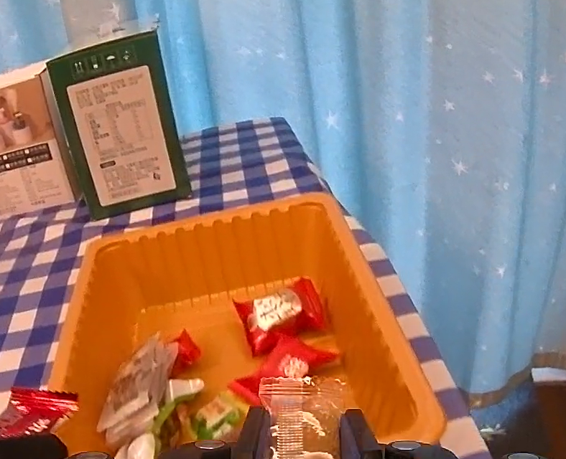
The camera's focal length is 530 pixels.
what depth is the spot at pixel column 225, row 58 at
0.819 meters
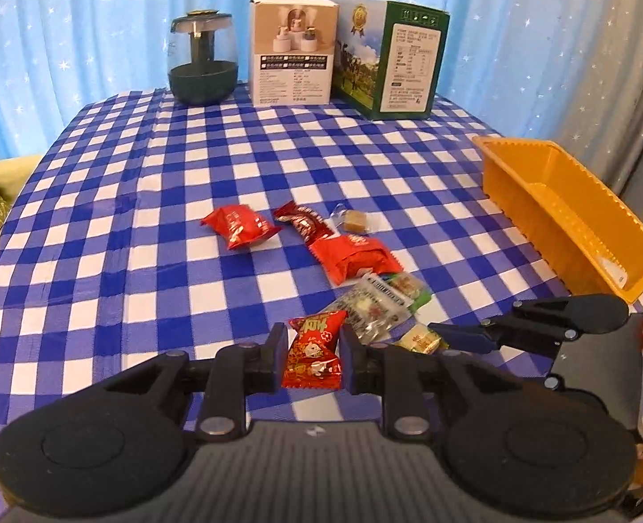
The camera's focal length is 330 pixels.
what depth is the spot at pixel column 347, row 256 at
0.259 meters
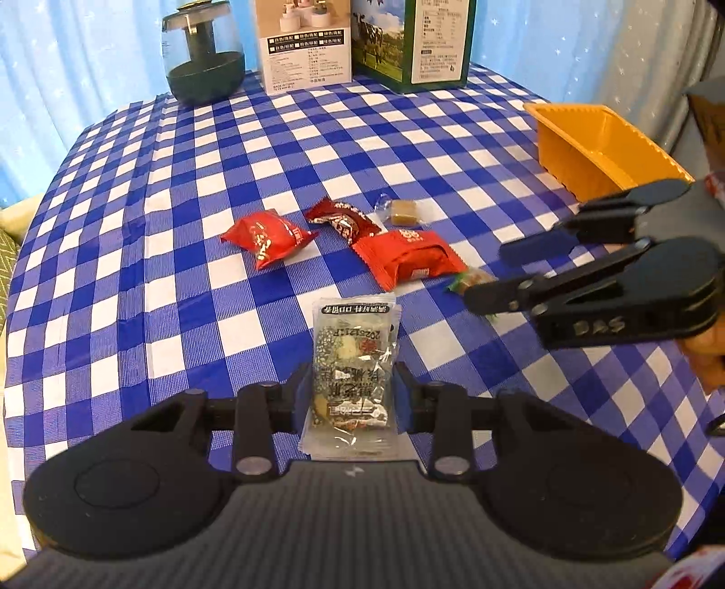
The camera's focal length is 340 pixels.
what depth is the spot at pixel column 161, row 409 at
0.077 meters
